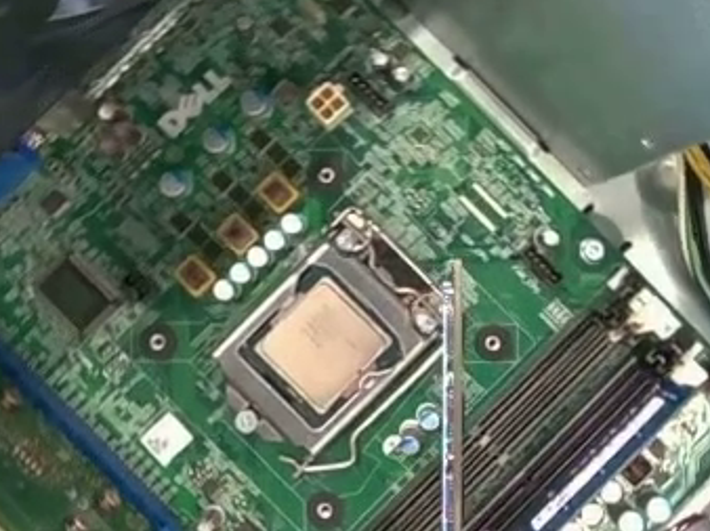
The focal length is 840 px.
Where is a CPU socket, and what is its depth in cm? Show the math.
Pixel: (343, 332)
Edges: (264, 418), (409, 263)
Size in pixels = √((409 − 264)² + (418 − 263)²) = 212 px
Physical size ≈ 6.6 cm
Distance from the camera = focal length × physical size ÷ size in pixels = 840 × 6.6 ÷ 212 = 26.2 cm
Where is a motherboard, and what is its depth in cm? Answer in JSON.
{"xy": [137, 433], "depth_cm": 26.3}
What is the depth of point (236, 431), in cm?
26.4
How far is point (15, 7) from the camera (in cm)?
17.1
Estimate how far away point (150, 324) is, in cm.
26.4
